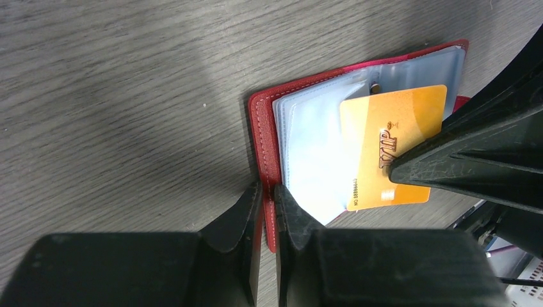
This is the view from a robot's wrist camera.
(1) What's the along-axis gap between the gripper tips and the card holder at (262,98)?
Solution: 2.0cm
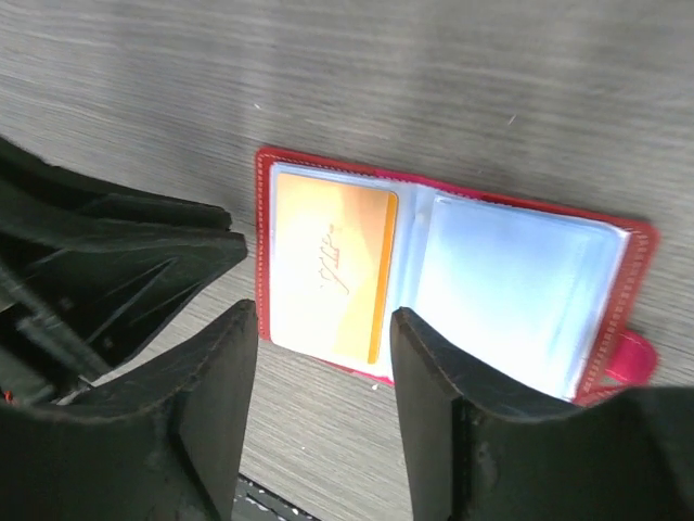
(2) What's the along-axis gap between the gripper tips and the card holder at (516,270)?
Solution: 2.5cm
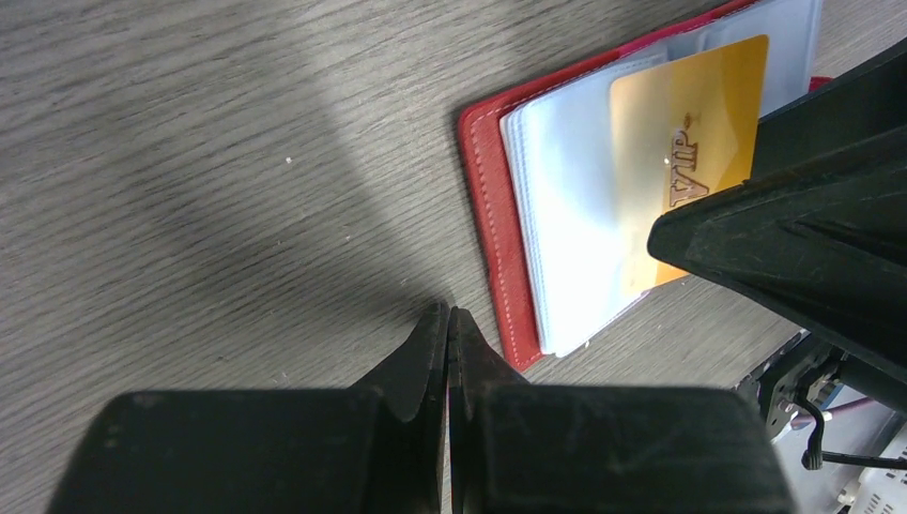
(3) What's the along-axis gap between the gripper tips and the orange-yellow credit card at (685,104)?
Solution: 5.5cm
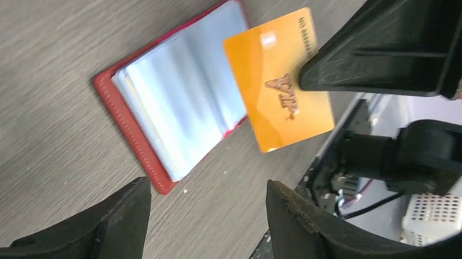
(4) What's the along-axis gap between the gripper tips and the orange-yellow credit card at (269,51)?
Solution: 8.1cm
